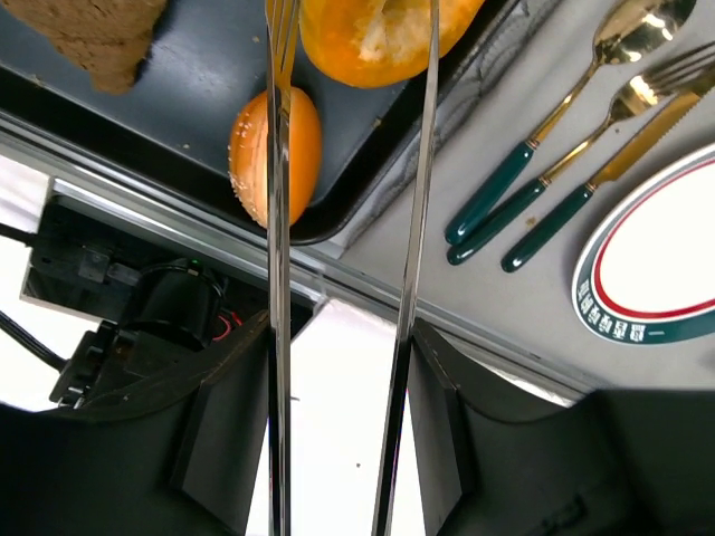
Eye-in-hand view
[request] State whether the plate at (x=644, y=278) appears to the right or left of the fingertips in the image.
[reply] right
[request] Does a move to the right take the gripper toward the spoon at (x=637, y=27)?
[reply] yes
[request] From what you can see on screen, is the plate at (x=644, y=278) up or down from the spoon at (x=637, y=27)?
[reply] down
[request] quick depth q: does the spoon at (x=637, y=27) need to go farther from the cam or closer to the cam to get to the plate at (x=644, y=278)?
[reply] farther
